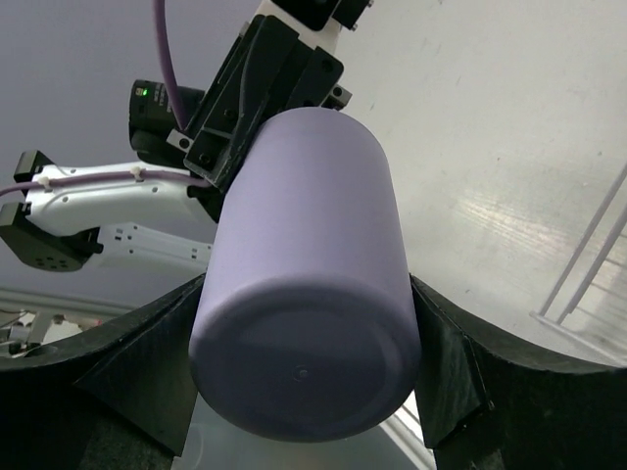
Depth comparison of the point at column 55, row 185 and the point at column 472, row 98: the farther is the point at column 472, row 98.
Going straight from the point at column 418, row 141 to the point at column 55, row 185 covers 0.484 meters.
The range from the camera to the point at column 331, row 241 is 0.100 meters.
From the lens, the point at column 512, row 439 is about 0.062 meters away.
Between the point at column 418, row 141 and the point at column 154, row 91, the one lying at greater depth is the point at column 418, row 141.
